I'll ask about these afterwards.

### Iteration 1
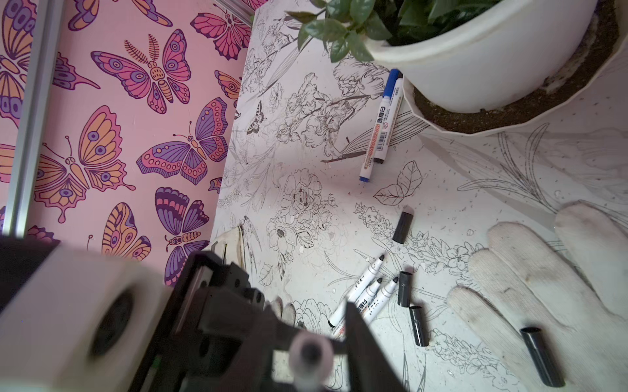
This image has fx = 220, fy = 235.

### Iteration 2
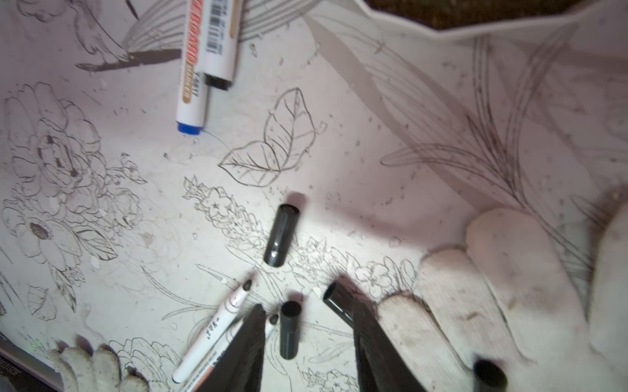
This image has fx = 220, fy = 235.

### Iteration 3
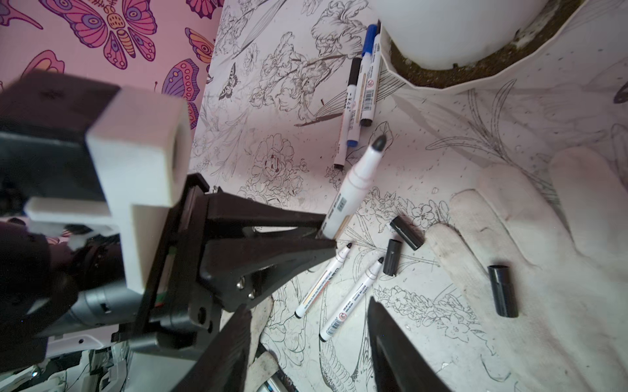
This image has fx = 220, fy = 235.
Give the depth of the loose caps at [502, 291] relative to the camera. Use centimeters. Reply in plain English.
16.9 centimetres from the camera.
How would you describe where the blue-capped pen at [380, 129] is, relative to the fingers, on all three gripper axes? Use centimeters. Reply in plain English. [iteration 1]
Move 10.0 centimetres right, 2.4 centimetres up and 23.4 centimetres forward.
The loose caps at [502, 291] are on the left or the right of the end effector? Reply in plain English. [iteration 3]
Right, that's it.
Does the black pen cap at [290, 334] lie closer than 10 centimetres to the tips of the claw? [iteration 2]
Yes
